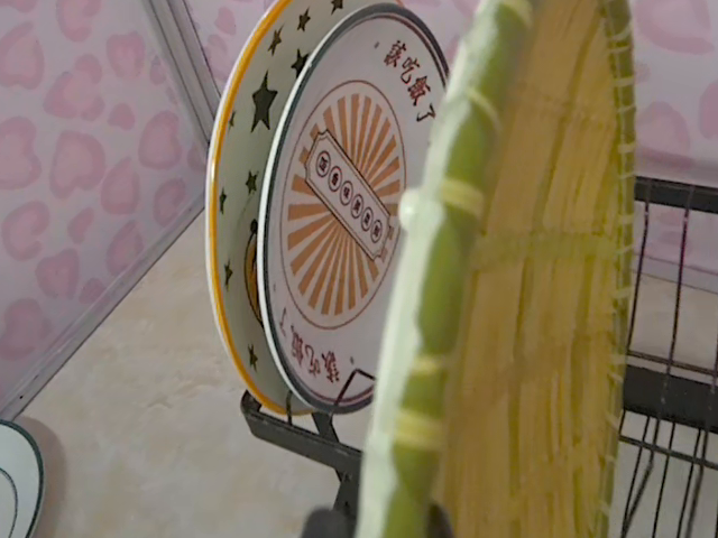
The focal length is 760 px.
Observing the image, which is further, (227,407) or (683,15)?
(227,407)

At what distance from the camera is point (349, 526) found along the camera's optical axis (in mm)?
94

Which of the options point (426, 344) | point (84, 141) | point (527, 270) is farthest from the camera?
point (84, 141)

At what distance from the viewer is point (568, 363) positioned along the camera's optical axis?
17.6 centimetres

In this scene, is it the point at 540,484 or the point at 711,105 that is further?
the point at 711,105

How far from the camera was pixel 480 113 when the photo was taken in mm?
73

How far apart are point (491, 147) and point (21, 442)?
0.740 m

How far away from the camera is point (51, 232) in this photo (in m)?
0.843

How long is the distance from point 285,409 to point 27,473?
431 mm

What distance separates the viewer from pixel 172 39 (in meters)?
0.877

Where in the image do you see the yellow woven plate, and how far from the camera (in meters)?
(543, 321), 0.157 meters

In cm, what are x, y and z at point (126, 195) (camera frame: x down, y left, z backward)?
(-8.7, 27.9, -91.2)

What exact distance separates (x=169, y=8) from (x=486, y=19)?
0.850 meters

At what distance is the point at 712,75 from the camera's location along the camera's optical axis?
57.7cm

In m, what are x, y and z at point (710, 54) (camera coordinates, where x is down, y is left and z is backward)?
(-0.157, -0.275, -0.567)

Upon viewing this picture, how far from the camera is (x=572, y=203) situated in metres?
0.158

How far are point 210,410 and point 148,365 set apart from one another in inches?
3.72

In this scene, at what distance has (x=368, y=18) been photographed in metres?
0.365
